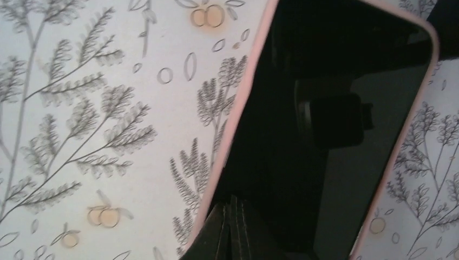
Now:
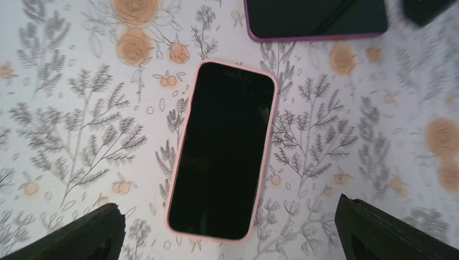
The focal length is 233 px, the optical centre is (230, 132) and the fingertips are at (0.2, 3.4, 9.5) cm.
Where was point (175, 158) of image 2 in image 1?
[208, 175]
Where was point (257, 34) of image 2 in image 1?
out of view
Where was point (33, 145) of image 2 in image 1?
out of view
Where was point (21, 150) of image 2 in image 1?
out of view
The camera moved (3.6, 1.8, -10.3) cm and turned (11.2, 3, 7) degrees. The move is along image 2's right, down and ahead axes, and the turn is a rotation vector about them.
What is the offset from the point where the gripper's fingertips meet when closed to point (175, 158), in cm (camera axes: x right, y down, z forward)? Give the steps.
Same point in image 1: (208, 175)
Lens distortion: small
With the camera's turn undone = (208, 175) rotated by (-11.2, -3, -7) degrees = (203, 228)
Shift in y = 228 - 158 = 70 px
Pixels from centre = 228 - 132 = 96 px
Depth = (focal length * move down - pixels from centre * move ahead) / shift = (233 * 1.8 - 96 * (-10.3)) / 70 = (419.4 - (-988.8)) / 70 = 1408.2 / 70 = 20.1 cm
Right of the camera = (x - centre x) * depth / focal length = (175 - 230) * 20.1 / 233 = -4.7 cm
Down from the camera = (y - centre y) * depth / focal length = (158 - 132) * 20.1 / 233 = 2.2 cm
From the fingertips = (right, down, depth) - fingertips = (-4.7, 2.2, 20.1) - (0.2, 3.4, 9.5) = (-4.9, -1.2, 10.6) cm
Would closing now pinch that exact spot? no
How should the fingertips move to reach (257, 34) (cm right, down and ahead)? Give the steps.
Same point in image 1: out of view, so can't triangulate
Estimated depth: about 21.4 cm
Right of the camera = (x - centre x) * depth / focal length = (257 - 230) * 21.4 / 233 = 2.5 cm
Down from the camera = (y - centre y) * depth / focal length = (34 - 132) * 21.4 / 233 = -9.0 cm
From the fingertips = (right, down, depth) - fingertips = (2.5, -9.0, 21.4) - (0.2, 3.4, 9.5) = (2.3, -12.4, 11.9) cm
Would closing now pinch that exact spot? no
